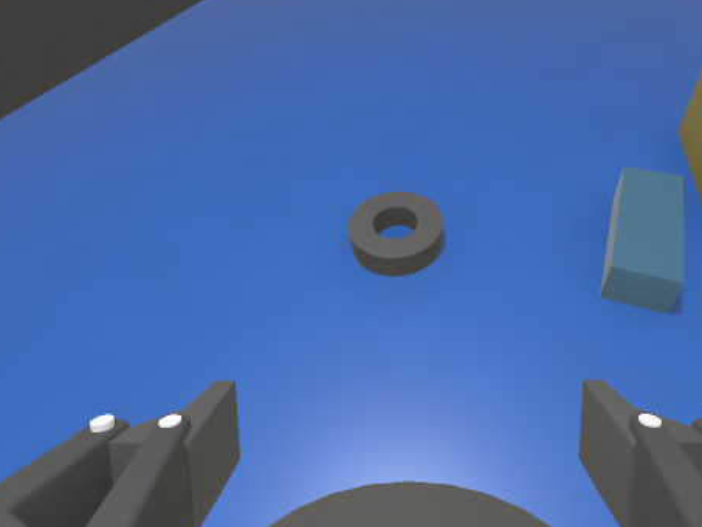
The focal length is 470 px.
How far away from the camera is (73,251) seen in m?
0.389

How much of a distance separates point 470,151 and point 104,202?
318 millimetres

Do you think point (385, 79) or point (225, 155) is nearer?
point (225, 155)

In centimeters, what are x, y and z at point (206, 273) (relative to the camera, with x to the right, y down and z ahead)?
(-10.1, 0.6, 35.2)

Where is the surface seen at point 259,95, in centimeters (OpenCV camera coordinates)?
(-9.9, -18.5, 51.9)

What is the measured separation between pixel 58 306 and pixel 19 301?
0.032 metres

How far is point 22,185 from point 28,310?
16.8 cm

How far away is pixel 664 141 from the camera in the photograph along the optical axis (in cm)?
37.2

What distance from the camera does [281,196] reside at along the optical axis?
15.66 inches

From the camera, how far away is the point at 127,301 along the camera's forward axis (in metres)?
0.346

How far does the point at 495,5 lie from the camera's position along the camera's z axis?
60.7 centimetres

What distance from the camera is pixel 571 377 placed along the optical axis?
0.256m

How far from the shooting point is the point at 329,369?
285mm

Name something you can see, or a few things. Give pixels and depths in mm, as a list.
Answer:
- block (645, 241): 271 mm

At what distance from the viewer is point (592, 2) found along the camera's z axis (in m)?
0.576

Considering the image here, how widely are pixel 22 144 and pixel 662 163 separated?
60.6 centimetres

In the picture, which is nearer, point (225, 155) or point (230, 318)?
point (230, 318)
